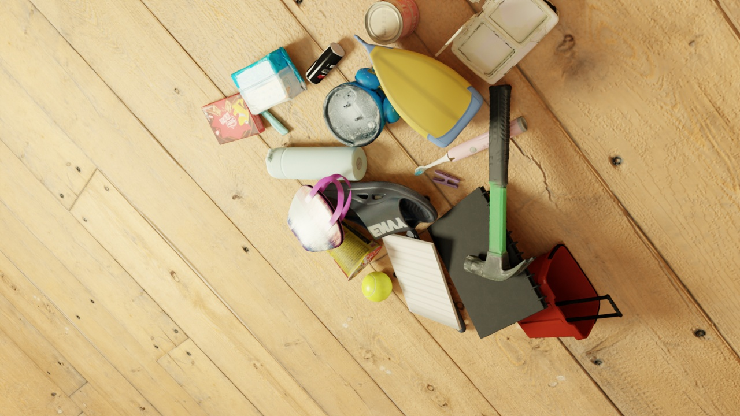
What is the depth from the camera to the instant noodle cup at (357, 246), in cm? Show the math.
Edge pixels: (341, 222), (375, 257)
True size parallel to the image plane ≈ 10.0 cm
Size in the image = √((375 − 341)² + (257 − 222)²) = 49 px
Focal length ≈ 530 px
Distance = focal length × true size / size in the image = 530 × 10.0 / 49 = 108.2 cm
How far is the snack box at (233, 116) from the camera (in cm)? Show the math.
Edge pixels: (213, 132), (259, 115)
True size parallel to the image plane ≈ 10.1 cm
Size in the image = √((259 − 213)² + (132 − 115)²) = 49 px
Distance = focal length × true size / size in the image = 530 × 10.1 / 49 = 109.2 cm
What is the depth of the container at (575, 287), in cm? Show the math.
Edge pixels: (535, 259), (586, 338)
True size parallel to the image plane ≈ 16.3 cm
Size in the image = √((586 − 535)² + (338 − 259)²) = 94 px
Distance = focal length × true size / size in the image = 530 × 16.3 / 94 = 91.9 cm
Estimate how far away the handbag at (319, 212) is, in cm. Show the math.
Edge pixels: (321, 178), (321, 251)
True size parallel to the image plane ≈ 13.8 cm
Size in the image = 251 − 178 = 73 px
Distance = focal length × true size / size in the image = 530 × 13.8 / 73 = 100.2 cm
